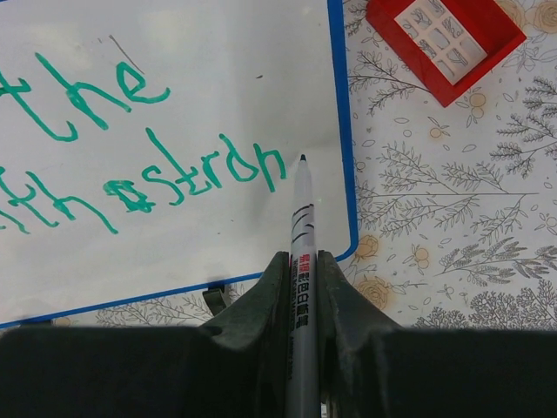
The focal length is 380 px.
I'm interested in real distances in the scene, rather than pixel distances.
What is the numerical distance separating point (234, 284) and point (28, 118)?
0.588ft

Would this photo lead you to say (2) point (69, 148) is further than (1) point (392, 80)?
No

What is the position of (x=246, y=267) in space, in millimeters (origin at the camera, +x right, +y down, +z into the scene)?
(-22, 42, 273)

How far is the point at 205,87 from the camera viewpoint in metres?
0.166

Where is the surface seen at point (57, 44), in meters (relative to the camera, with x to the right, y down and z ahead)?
(-0.084, -0.063, 0.149)

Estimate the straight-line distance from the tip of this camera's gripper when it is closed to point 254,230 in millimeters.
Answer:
97

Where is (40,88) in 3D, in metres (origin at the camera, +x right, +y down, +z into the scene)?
(-0.098, -0.050, 0.162)

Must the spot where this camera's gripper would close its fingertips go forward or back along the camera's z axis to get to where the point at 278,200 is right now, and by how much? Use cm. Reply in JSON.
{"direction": "forward", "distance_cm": 7.5}

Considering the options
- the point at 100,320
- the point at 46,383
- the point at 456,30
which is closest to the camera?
the point at 46,383

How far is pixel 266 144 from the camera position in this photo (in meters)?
0.192

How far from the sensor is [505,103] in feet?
0.940

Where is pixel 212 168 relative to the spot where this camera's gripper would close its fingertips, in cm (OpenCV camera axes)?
(-4.4, -4.1, 5.2)

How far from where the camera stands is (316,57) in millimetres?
160

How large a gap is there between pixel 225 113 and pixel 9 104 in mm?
90

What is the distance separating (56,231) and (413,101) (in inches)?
10.47

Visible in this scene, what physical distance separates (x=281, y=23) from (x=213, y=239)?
5.54 inches

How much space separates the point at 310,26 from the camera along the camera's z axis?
150 millimetres

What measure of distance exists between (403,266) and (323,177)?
127 millimetres

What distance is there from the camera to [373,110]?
0.297 meters

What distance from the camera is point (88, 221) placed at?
0.224 metres

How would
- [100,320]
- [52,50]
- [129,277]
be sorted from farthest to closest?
[100,320]
[129,277]
[52,50]

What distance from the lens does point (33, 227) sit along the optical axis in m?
0.224

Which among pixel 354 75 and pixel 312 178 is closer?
pixel 312 178

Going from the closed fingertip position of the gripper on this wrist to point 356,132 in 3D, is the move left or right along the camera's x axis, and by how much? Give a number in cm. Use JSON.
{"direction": "right", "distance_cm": 5.2}

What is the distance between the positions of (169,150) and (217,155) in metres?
0.023

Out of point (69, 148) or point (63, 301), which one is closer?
point (69, 148)

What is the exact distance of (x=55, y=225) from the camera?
0.224 metres
